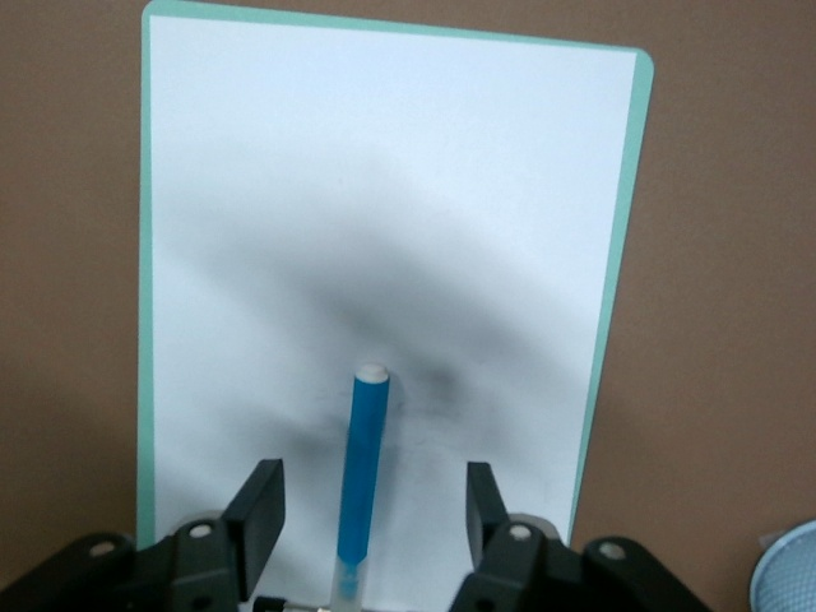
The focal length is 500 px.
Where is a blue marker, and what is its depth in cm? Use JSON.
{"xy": [360, 480], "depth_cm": 23.1}
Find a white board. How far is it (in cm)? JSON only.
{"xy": [383, 193], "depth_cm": 22.3}
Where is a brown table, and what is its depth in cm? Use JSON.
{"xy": [727, 255], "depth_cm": 22.5}
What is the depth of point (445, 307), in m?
0.230
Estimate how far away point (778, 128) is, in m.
0.216
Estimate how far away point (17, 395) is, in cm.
24.5
